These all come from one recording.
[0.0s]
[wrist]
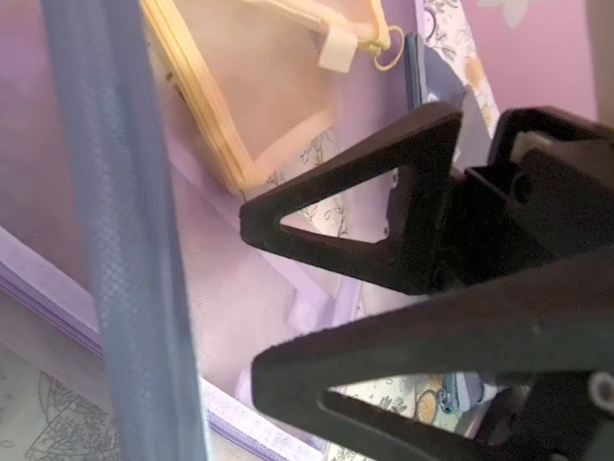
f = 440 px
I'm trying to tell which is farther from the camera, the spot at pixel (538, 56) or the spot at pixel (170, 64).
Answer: spot at pixel (538, 56)
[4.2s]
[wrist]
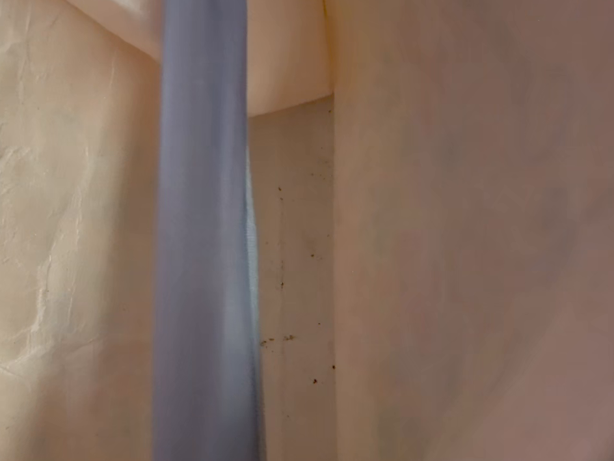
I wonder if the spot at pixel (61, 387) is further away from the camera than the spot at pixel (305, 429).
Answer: No
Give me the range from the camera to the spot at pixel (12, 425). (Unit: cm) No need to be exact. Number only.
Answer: 14
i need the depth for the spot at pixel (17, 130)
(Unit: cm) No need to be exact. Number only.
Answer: 13
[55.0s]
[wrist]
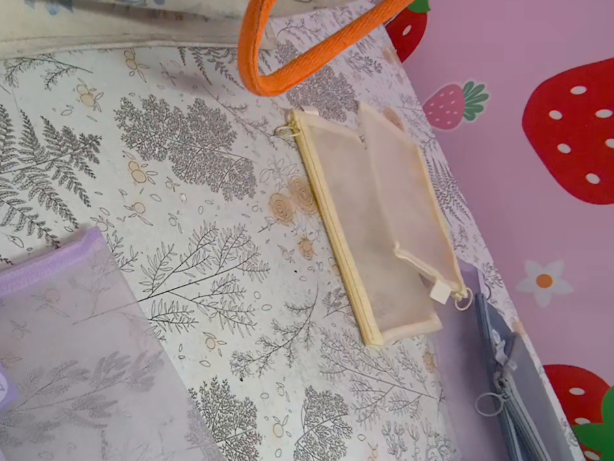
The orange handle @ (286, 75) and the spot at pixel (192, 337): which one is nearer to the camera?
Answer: spot at pixel (192, 337)
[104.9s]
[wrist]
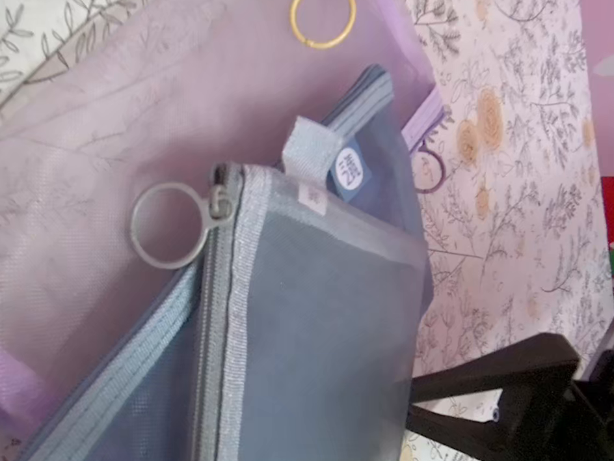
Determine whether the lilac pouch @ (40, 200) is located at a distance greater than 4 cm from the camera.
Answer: Yes
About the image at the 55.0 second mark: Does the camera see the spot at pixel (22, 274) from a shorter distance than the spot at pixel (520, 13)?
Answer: Yes
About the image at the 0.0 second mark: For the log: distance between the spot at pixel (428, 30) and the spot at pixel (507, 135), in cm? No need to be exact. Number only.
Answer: 29
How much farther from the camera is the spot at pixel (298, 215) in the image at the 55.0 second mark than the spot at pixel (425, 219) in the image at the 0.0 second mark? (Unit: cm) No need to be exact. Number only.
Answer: 25
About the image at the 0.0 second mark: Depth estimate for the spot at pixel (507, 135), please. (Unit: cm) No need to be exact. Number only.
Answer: 16
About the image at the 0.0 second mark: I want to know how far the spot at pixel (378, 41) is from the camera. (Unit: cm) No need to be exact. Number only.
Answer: 28
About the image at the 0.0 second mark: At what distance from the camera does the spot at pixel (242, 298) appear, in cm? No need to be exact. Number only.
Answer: 21
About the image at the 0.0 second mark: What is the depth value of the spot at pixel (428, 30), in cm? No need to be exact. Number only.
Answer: 42
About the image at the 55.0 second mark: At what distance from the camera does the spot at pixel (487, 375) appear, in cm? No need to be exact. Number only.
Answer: 50
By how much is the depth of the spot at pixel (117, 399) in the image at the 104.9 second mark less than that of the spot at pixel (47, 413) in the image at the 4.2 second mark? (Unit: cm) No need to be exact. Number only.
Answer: 4
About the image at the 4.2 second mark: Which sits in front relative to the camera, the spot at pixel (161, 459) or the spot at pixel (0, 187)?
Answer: spot at pixel (161, 459)
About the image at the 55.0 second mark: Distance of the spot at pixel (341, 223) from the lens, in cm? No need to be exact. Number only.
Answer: 44
